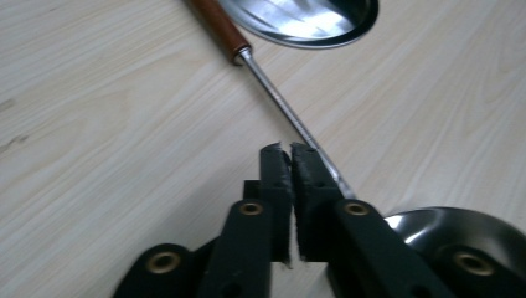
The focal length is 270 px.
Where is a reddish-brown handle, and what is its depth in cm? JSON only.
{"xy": [227, 35], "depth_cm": 18.1}
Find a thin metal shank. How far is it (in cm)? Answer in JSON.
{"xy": [246, 55], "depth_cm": 17.8}
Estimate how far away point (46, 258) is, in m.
0.127
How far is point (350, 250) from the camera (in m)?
0.062
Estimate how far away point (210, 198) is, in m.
0.149
